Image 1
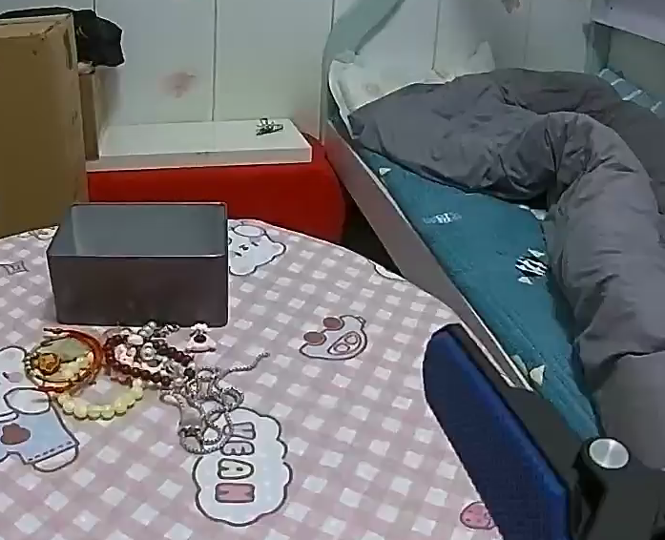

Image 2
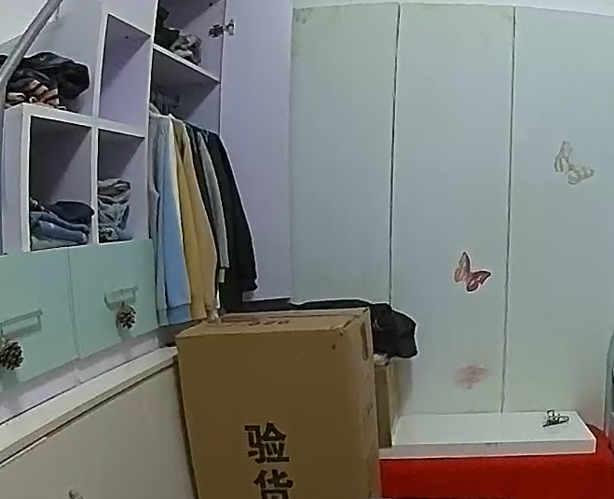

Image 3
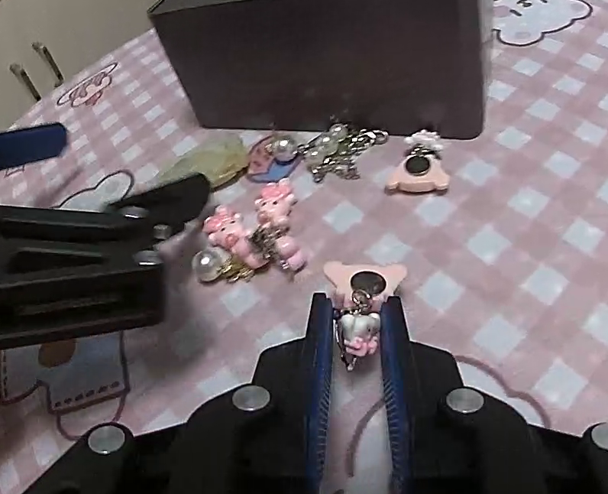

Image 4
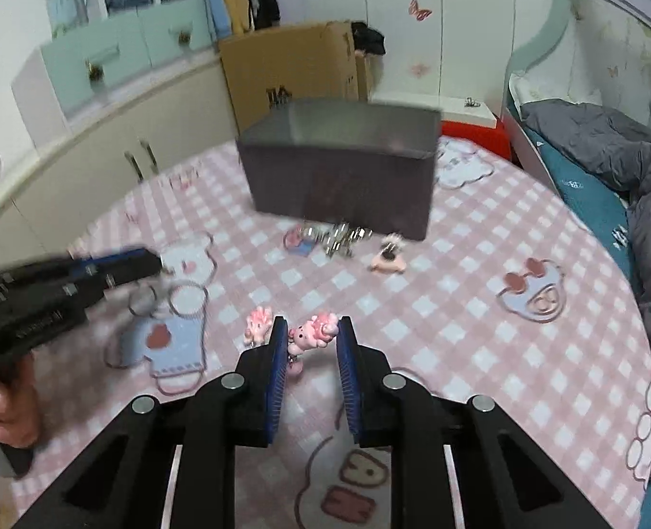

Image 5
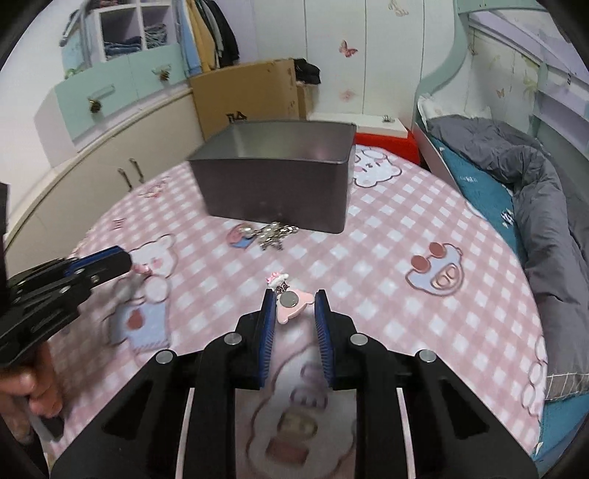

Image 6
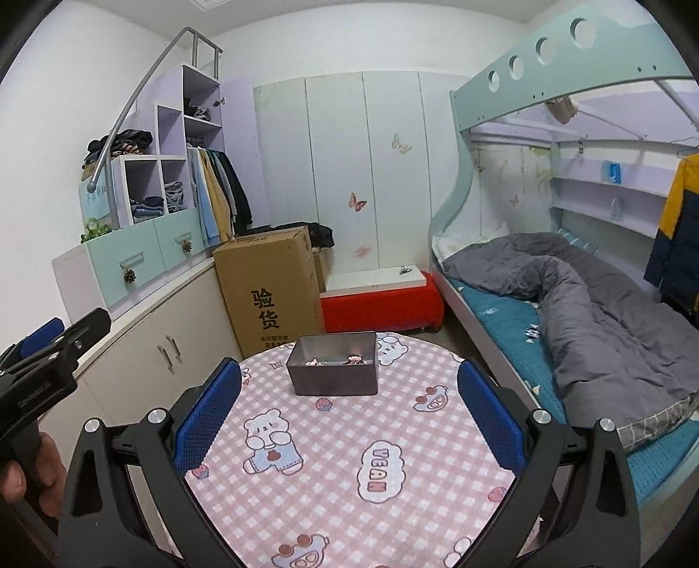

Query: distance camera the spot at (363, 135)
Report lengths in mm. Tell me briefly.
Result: The scene depth at the spot at (363, 135) is 1614 millimetres.
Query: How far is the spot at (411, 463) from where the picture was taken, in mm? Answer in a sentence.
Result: In this image, the depth of the spot at (411, 463) is roughly 283 millimetres.
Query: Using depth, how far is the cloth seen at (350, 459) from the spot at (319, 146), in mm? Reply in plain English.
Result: Straight-line distance, the cloth seen at (350, 459) to the spot at (319, 146): 1784 millimetres.
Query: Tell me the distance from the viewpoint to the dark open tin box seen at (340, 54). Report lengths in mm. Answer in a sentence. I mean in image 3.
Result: From where the picture was taken, the dark open tin box seen at (340, 54) is about 169 millimetres away.
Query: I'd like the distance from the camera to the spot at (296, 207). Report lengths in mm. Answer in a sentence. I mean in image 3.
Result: The spot at (296, 207) has a depth from the camera of 183 millimetres.
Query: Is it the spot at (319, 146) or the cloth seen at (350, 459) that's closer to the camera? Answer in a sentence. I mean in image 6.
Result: The spot at (319, 146) and the cloth seen at (350, 459) differ in depth, and the closer of them is the cloth seen at (350, 459).
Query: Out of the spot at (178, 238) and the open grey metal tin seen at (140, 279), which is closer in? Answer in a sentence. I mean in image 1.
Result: Measured from the camera, the closer of the spot at (178, 238) and the open grey metal tin seen at (140, 279) is the open grey metal tin seen at (140, 279).
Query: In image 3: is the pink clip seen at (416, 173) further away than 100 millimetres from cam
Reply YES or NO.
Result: YES
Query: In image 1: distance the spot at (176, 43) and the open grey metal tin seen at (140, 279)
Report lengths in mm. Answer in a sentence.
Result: As the crow flies, the spot at (176, 43) to the open grey metal tin seen at (140, 279) is 1547 millimetres.
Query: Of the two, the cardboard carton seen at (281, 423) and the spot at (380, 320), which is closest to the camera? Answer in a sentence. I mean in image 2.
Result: When the cardboard carton seen at (281, 423) and the spot at (380, 320) are compared by distance to the camera, the closer is the cardboard carton seen at (281, 423).
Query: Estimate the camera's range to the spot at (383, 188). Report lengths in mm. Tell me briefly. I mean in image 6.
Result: The scene depth at the spot at (383, 188) is 1751 millimetres.
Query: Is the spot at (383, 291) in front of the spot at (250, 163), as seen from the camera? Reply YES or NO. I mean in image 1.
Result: YES
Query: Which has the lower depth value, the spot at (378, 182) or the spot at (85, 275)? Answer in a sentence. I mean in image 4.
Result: From the camera's viewpoint, the closer of the spot at (378, 182) and the spot at (85, 275) is the spot at (85, 275).
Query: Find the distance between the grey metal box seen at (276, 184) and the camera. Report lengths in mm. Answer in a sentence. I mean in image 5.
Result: The grey metal box seen at (276, 184) has a depth from the camera of 174 millimetres.
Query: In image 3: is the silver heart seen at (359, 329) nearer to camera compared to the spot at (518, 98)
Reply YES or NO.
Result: YES
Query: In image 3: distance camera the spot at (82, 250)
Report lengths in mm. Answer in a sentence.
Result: Seen from the camera, the spot at (82, 250) lies at a depth of 118 millimetres.
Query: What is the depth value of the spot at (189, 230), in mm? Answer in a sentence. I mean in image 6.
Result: The range from the camera to the spot at (189, 230) is 1164 millimetres.
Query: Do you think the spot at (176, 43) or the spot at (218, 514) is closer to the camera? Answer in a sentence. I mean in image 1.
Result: Looking at the spot at (176, 43) and the spot at (218, 514), what sits nearer the lens is the spot at (218, 514).
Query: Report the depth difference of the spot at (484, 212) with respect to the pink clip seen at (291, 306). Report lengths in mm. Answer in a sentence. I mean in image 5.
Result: The spot at (484, 212) is more remote from the camera than the pink clip seen at (291, 306) by 475 millimetres.
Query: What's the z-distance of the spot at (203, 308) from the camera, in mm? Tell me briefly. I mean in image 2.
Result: The depth of the spot at (203, 308) is 1579 millimetres.
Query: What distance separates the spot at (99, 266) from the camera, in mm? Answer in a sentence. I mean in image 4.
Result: The z-distance from the camera to the spot at (99, 266) is 133 millimetres.
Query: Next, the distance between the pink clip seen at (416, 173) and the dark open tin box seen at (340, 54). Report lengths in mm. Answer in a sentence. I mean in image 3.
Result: The Euclidean distance from the pink clip seen at (416, 173) to the dark open tin box seen at (340, 54) measures 54 millimetres.
